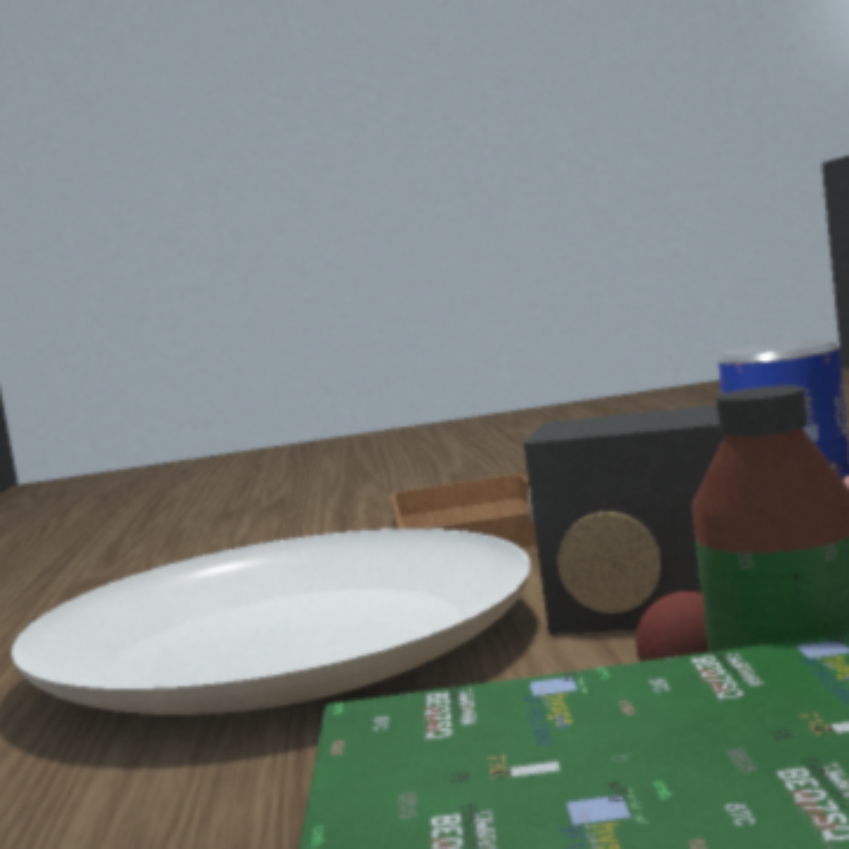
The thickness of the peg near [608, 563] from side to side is 4.9 cm.
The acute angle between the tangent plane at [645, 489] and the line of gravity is 0 deg.
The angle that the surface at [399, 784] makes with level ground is 0 deg.
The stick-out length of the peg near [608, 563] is 0.6 cm.
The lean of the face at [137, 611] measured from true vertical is 61 deg.
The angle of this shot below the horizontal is 7 deg.
